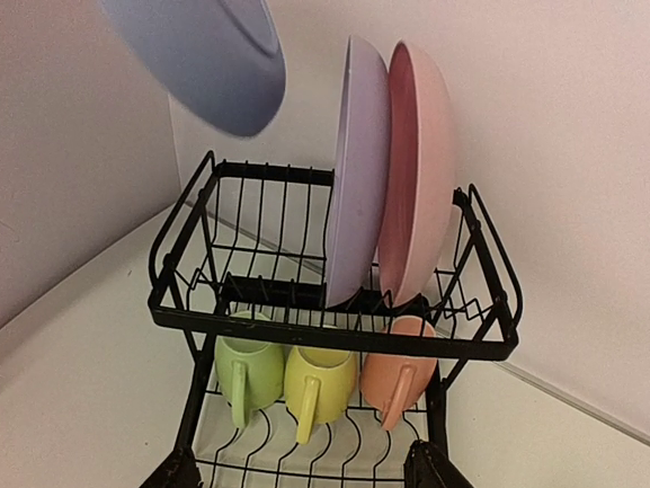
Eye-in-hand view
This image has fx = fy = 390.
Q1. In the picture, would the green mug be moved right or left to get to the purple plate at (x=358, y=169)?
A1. Right

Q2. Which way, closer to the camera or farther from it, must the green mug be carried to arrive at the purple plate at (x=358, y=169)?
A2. Closer

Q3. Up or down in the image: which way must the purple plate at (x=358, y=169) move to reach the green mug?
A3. Down

